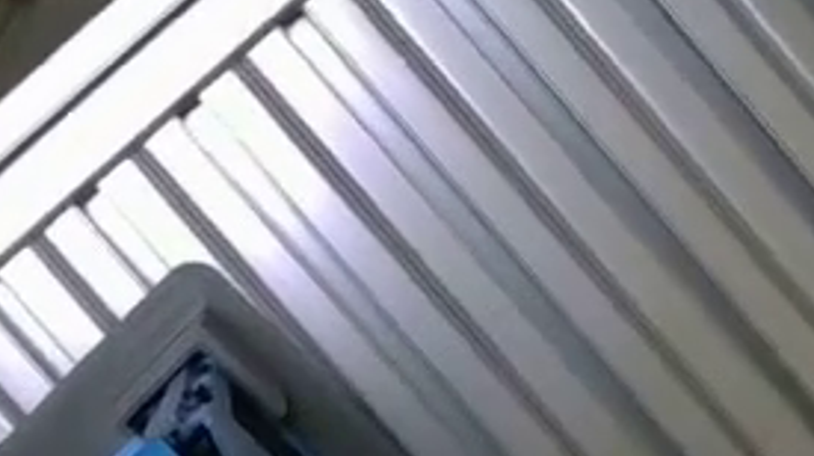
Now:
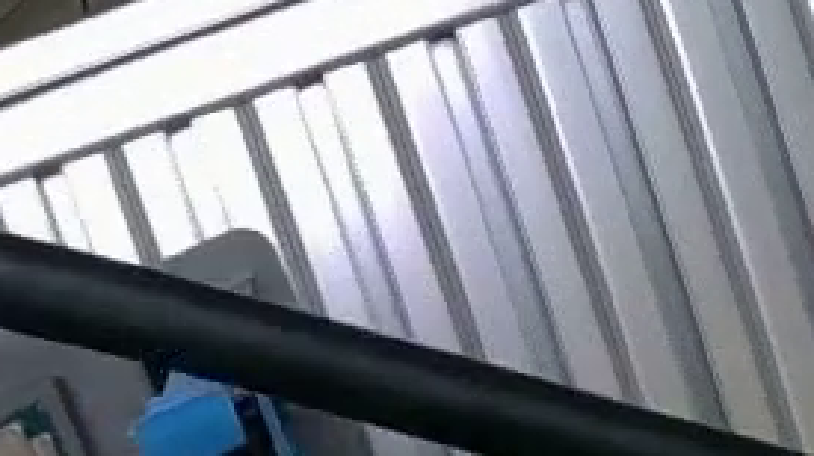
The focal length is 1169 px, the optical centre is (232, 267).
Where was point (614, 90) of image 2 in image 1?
[480, 14]
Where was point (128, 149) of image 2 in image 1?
[51, 233]
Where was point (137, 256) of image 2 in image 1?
[97, 330]
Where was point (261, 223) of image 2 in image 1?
[200, 254]
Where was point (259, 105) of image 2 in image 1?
[152, 146]
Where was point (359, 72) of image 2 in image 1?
[232, 79]
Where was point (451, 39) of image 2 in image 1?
[303, 17]
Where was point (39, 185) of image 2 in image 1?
out of view
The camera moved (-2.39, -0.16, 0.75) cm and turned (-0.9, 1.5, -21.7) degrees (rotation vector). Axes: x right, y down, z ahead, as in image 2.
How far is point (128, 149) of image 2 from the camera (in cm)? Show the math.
In image 1: (51, 233)
Lens distortion: small
Corrected for the turn = (51, 233) rotated by (0.9, -1.5, 21.7) degrees = (49, 144)
Parallax in x = 49 - 128 = -79 px
Pixels from centre = 49 - 232 = -183 px
Depth = (focal length · move right - pixels from centre · move ahead) / parallax = (1169 · (-2.39) - (-183) · 0.75) / (-79) = (-2793.91 - (-137.25)) / (-79) = -2656.66 / (-79) = 33.6 cm
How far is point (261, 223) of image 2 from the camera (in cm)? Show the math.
In image 1: (200, 254)
Lens distortion: small
Corrected for the turn = (200, 254) rotated by (0.9, -1.5, 21.7) degrees = (181, 219)
Parallax in x = 181 - 261 = -80 px
Pixels from centre = 181 - 232 = -51 px
Depth = (focal length · move right - pixels from centre · move ahead) / parallax = (1169 · (-2.39) - (-51) · 0.75) / (-80) = (-2793.91 - (-38.25)) / (-80) = -2755.66 / (-80) = 34.4 cm
